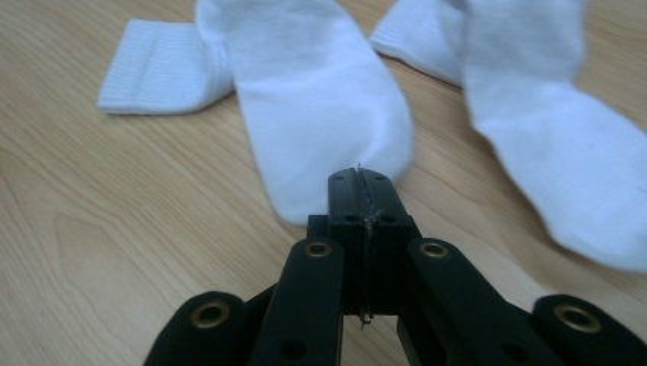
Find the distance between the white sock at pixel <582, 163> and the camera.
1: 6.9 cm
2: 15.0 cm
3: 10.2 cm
2
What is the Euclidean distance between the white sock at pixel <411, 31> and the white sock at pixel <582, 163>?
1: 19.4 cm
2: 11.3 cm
2
